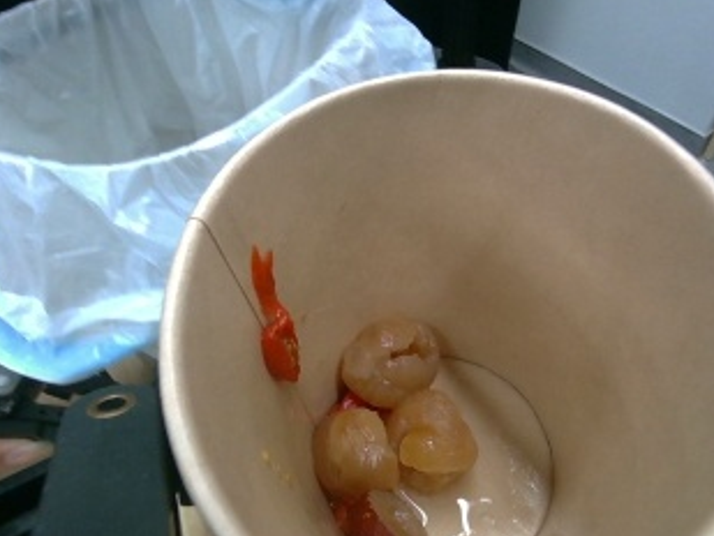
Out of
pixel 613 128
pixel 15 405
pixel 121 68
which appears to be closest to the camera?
pixel 613 128

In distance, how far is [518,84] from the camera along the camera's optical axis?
0.09 meters

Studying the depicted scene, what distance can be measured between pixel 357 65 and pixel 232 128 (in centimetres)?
7.4

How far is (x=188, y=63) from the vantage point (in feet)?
1.15

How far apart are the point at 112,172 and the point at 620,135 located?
0.548 ft

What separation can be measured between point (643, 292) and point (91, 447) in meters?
0.09

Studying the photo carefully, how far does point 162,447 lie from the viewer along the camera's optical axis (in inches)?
2.49

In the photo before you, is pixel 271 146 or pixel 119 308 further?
pixel 119 308

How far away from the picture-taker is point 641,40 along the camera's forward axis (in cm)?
135.8

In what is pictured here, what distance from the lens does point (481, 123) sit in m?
0.10

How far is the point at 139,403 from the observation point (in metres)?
0.07

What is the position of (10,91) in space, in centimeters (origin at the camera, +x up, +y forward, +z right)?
(9.6, 28.5, -18.8)

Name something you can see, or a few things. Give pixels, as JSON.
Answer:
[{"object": "paper cup", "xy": [597, 280]}]

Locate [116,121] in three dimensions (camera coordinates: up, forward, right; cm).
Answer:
(9.7, 34.0, -15.7)

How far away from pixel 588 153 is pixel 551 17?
1773 millimetres

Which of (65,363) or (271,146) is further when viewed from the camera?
(65,363)

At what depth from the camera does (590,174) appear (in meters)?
0.09

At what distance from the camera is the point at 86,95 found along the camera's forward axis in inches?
12.63
